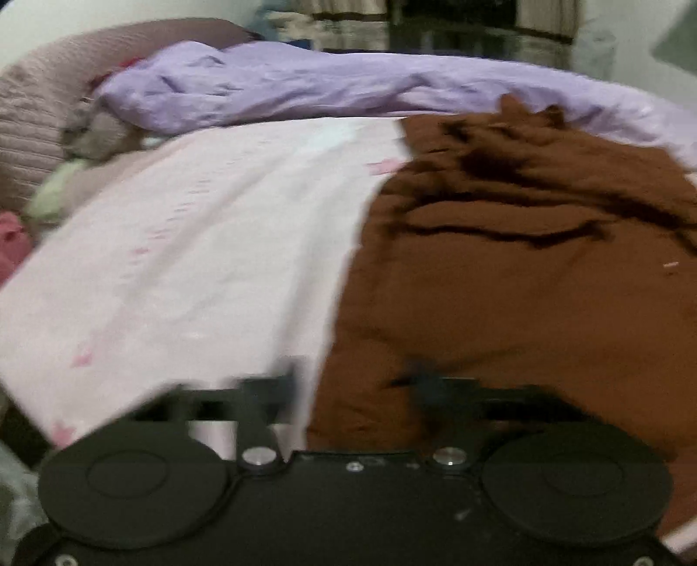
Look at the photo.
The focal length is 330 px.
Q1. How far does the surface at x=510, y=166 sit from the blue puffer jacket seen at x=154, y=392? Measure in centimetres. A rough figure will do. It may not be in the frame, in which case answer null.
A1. null

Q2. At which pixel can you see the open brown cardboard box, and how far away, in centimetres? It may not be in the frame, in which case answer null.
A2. null

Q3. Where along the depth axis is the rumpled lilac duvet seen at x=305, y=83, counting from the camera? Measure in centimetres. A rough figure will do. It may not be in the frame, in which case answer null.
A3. 52

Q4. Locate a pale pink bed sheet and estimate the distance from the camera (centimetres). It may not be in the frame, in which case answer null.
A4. x=196, y=261, 21 centimeters

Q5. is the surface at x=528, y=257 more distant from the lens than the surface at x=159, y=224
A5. No

